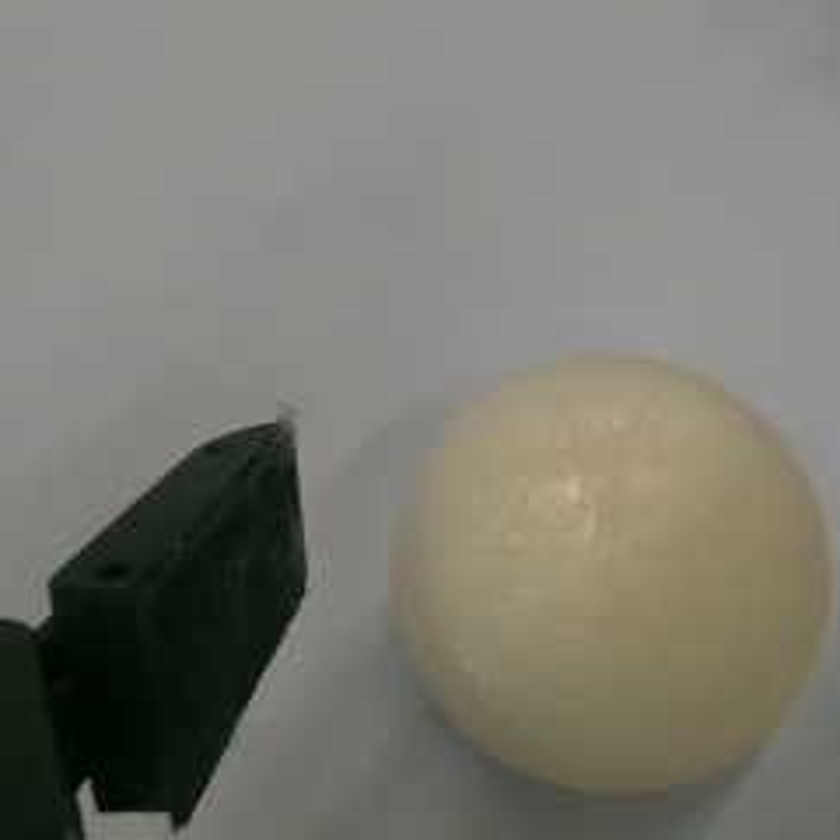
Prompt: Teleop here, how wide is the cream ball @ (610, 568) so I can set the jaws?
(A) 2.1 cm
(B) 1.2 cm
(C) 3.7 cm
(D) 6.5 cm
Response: D

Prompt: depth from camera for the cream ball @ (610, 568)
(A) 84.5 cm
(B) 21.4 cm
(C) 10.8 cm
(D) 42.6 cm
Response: C

